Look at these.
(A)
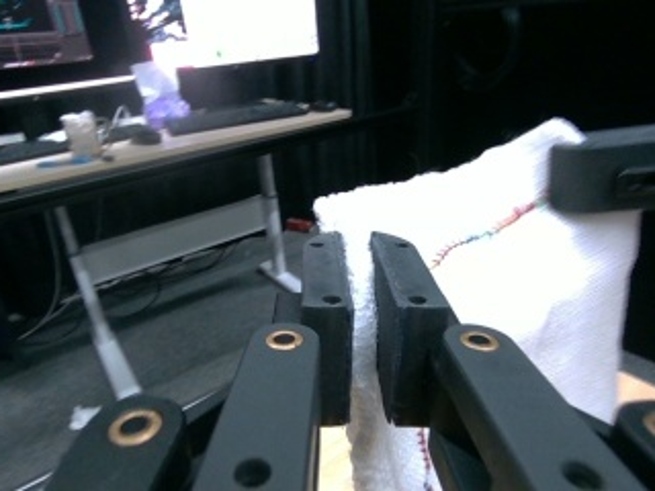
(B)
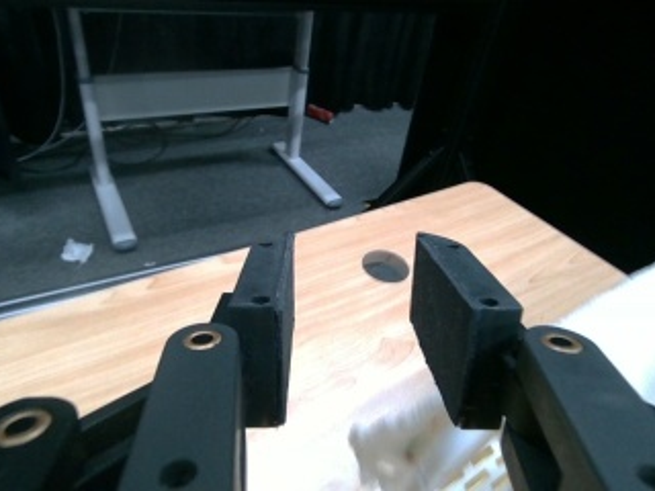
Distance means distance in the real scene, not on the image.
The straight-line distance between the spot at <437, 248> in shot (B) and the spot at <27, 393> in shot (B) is 0.33 metres.
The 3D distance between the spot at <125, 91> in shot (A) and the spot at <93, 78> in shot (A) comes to 0.11 metres.
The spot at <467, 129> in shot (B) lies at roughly 1.47 metres from the camera.
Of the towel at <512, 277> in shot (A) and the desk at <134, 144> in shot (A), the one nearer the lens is the towel.
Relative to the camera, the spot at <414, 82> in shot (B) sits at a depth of 2.57 metres.
